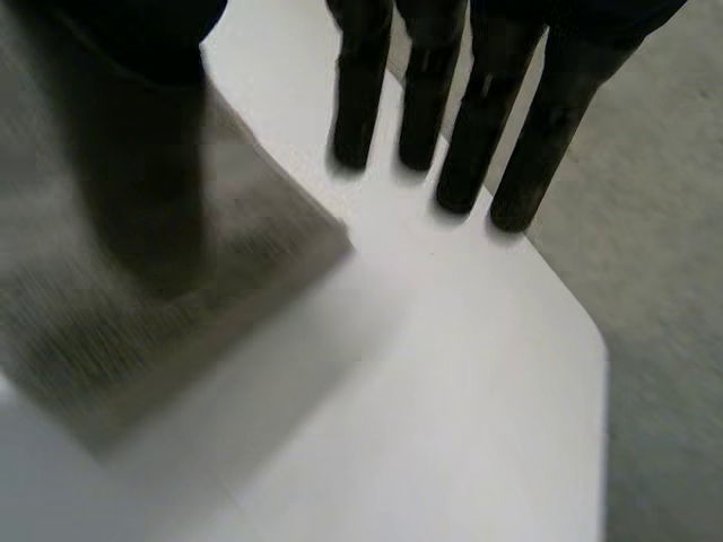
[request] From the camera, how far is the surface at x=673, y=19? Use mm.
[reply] approximately 475 millimetres
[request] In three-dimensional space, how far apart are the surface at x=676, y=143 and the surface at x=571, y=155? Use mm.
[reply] approximately 111 millimetres
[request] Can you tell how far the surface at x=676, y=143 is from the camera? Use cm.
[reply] approximately 51.1 centimetres
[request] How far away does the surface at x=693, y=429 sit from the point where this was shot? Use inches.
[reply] approximately 23.8 inches
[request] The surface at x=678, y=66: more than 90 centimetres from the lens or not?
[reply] no
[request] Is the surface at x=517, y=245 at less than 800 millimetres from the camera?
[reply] yes
